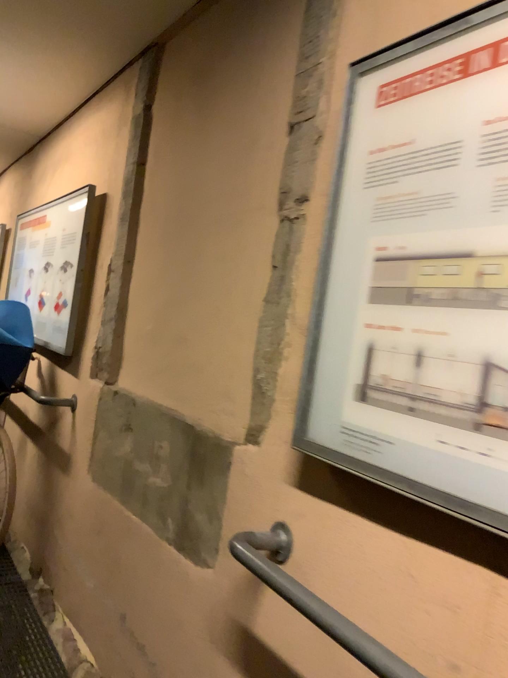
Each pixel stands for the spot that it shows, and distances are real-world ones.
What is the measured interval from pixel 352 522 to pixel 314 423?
0.72ft

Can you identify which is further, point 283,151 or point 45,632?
point 45,632

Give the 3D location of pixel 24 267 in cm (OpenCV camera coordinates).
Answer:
(-174, -49, 427)

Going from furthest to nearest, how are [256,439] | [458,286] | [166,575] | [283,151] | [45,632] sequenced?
[45,632], [166,575], [283,151], [256,439], [458,286]

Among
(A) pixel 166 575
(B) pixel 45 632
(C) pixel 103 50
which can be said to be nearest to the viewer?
(A) pixel 166 575

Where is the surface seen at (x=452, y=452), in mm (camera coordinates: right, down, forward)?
(341, 207, 964)

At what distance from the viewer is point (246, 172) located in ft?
6.16

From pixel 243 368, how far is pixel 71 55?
2.01 metres

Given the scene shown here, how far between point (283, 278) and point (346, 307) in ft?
1.21

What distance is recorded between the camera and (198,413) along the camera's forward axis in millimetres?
1935

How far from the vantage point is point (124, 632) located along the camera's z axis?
2.04 meters

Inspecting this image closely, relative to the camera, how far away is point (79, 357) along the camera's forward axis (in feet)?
9.55

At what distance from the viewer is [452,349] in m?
0.99

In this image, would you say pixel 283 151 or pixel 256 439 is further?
pixel 283 151

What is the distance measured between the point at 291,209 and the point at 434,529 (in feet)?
3.02

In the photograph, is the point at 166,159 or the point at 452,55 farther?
the point at 166,159

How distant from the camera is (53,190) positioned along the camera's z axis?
392cm

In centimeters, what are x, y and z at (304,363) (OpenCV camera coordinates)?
(12, 7, 135)

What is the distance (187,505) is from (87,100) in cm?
259

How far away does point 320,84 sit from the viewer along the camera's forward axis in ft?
5.01

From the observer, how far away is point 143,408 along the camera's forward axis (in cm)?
220

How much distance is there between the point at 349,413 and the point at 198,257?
3.63 feet

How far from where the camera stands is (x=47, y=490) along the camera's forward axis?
2.98m
